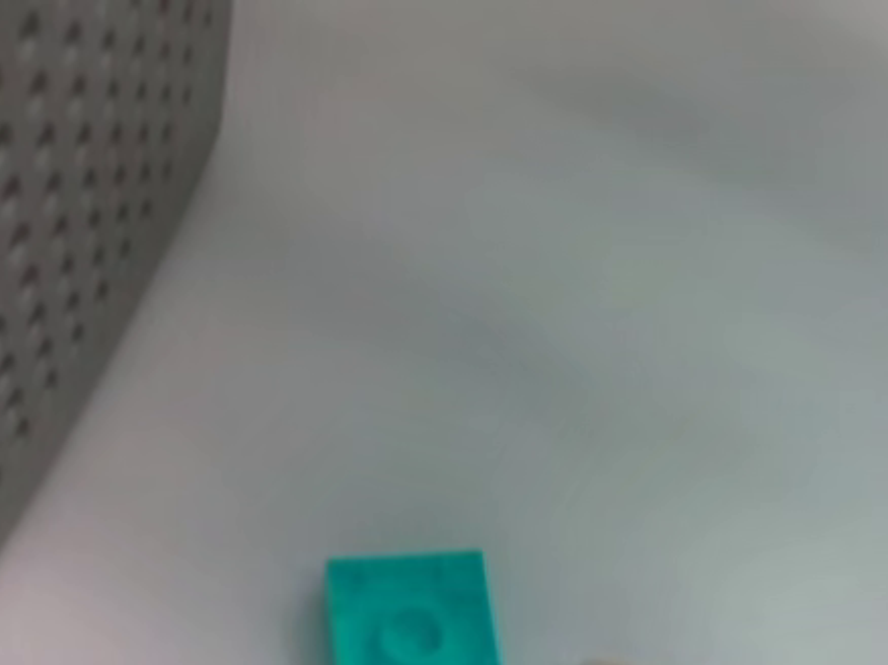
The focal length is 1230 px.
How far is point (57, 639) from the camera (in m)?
0.228
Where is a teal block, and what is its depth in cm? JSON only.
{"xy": [412, 629], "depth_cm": 24.1}
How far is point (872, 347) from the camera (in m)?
0.315
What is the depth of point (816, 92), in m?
0.348
